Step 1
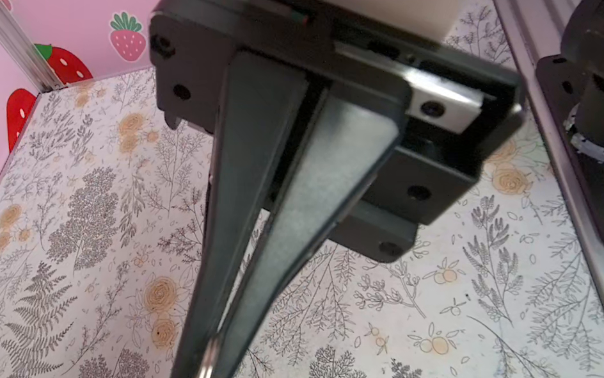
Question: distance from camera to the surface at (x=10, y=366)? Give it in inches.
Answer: 16.4 inches

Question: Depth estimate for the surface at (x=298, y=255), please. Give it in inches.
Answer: 4.0 inches

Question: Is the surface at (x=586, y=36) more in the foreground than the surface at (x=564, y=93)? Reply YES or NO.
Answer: YES

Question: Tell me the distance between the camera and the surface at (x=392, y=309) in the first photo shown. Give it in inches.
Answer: 15.6 inches

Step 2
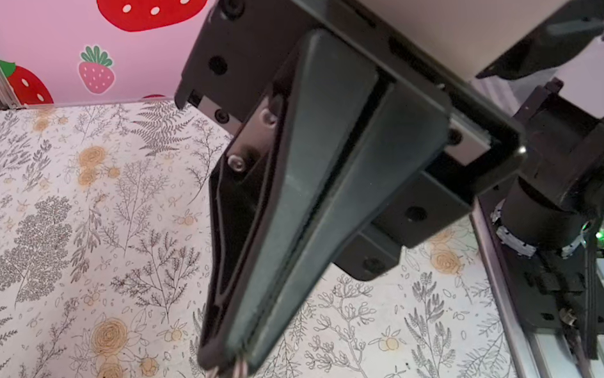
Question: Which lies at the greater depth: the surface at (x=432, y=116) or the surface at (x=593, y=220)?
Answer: the surface at (x=593, y=220)

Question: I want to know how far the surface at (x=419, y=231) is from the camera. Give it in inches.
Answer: 6.4 inches

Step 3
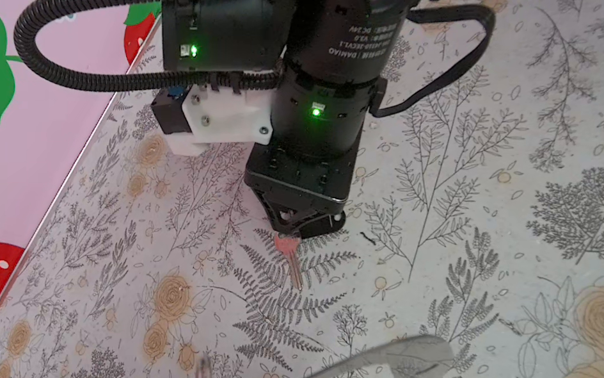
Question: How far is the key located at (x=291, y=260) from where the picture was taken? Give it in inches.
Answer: 14.5 inches

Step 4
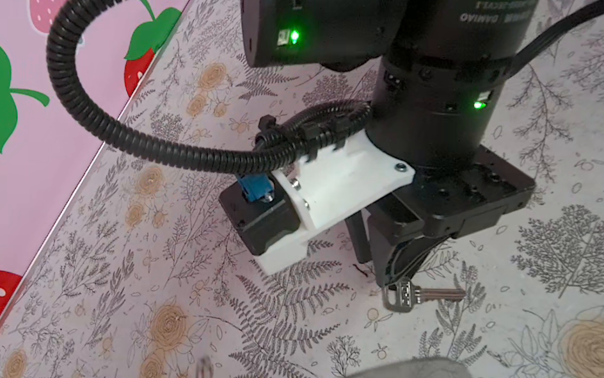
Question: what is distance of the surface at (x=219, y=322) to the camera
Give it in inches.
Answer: 15.0 inches

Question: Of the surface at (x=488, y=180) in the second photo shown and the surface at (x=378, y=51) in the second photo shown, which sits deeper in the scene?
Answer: the surface at (x=488, y=180) in the second photo shown

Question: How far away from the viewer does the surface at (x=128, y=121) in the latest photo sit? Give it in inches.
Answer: 21.9 inches

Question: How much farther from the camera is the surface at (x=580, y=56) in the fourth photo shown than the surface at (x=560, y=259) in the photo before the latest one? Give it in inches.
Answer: 2.9 inches

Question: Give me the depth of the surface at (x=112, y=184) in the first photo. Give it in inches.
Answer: 21.4 inches

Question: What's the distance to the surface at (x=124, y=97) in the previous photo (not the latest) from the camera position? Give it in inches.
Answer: 21.2 inches

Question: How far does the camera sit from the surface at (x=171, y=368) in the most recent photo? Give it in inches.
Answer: 14.9 inches

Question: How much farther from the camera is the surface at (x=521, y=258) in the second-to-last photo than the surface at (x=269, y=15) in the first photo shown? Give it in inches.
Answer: 8.1 inches

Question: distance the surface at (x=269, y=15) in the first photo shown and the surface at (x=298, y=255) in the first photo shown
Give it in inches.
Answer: 2.4 inches

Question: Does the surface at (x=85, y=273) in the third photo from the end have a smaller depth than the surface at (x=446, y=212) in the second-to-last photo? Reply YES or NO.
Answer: NO

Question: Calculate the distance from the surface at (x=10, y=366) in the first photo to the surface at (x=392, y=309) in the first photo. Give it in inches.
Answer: 16.1 inches

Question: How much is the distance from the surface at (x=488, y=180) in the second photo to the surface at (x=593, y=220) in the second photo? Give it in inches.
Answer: 14.3 inches

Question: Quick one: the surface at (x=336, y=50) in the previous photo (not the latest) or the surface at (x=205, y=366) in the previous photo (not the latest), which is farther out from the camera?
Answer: the surface at (x=205, y=366) in the previous photo (not the latest)

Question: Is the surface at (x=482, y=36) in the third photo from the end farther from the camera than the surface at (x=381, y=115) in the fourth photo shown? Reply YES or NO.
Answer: NO

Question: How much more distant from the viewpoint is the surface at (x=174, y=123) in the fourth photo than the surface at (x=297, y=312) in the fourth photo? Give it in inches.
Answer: 6.1 inches

